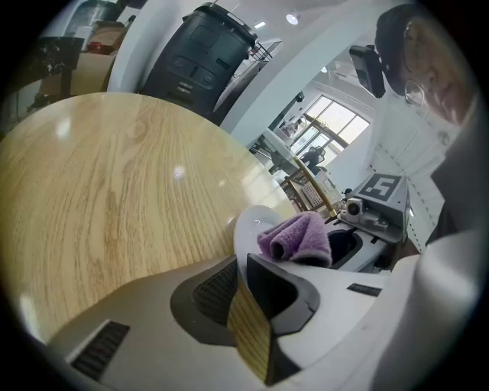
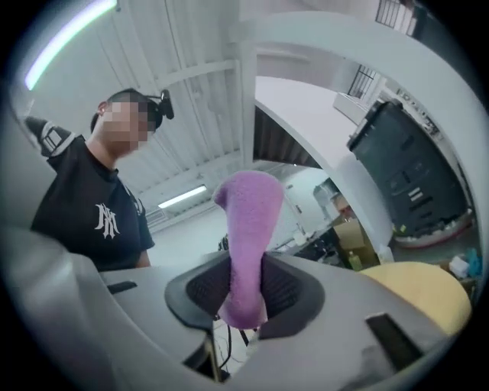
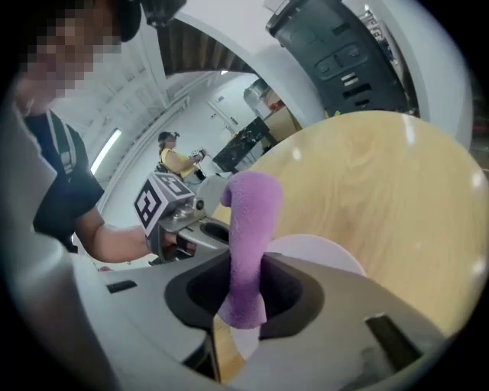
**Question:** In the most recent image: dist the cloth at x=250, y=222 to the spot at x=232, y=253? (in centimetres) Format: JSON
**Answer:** {"answer_cm": 3.0}

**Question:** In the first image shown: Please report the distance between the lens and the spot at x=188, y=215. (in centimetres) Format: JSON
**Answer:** {"answer_cm": 10.9}

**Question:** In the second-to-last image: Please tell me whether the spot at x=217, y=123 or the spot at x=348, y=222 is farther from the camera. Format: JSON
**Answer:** {"answer": "spot at x=217, y=123"}

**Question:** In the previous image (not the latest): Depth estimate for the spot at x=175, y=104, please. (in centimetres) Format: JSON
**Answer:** {"answer_cm": 116.0}

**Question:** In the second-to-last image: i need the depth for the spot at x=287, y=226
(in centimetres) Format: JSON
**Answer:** {"answer_cm": 336.9}

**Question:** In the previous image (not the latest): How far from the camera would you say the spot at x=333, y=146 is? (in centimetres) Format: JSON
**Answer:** {"answer_cm": 93.4}

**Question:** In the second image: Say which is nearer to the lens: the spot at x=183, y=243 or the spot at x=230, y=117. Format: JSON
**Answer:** {"answer": "spot at x=230, y=117"}

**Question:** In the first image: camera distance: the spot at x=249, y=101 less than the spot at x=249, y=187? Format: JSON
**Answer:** {"answer": false}

